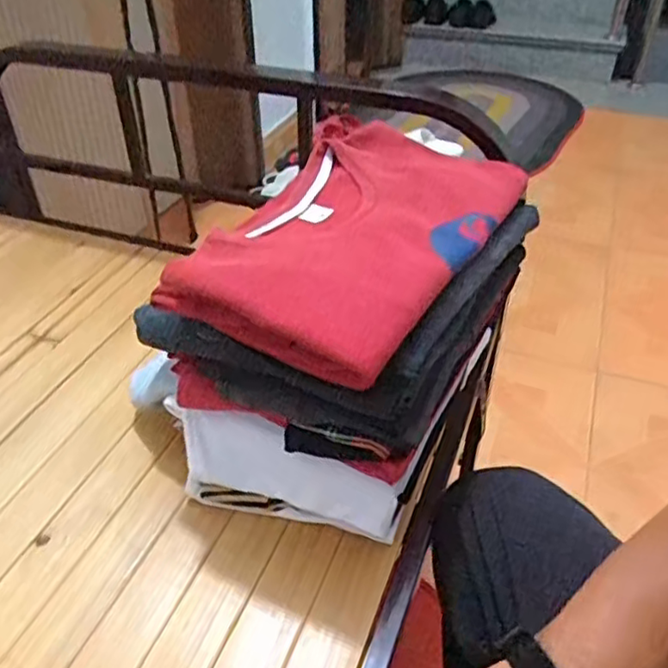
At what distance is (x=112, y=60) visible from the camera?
2.658ft

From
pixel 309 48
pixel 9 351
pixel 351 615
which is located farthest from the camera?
pixel 309 48

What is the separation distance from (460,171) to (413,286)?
0.678ft

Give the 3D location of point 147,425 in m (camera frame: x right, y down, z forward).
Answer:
(-0.186, 0.092, 0.654)

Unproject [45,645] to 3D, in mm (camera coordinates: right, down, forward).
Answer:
(-216, 233, 490)

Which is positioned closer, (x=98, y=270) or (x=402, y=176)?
(x=402, y=176)

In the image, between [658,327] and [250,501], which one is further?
[658,327]

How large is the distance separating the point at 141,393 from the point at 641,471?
85.2 centimetres

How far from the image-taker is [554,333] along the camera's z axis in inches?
57.66

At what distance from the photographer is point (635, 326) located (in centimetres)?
141.6

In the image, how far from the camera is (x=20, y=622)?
50.4cm

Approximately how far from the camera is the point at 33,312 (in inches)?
31.99

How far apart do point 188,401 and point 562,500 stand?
1.058 feet

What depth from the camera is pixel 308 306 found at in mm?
455

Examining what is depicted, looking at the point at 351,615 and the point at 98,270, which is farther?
the point at 98,270

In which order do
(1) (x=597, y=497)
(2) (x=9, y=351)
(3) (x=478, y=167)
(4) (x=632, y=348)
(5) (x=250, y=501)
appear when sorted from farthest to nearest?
1. (4) (x=632, y=348)
2. (1) (x=597, y=497)
3. (2) (x=9, y=351)
4. (3) (x=478, y=167)
5. (5) (x=250, y=501)

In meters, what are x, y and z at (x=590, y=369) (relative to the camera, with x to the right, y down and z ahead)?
(0.549, 0.076, 1.398)

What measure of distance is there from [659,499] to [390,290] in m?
0.828

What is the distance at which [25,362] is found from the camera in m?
0.739

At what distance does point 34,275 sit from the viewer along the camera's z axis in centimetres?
87.0

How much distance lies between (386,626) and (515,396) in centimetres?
82.9

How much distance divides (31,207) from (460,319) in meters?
0.839

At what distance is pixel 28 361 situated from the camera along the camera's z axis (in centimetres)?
73.9
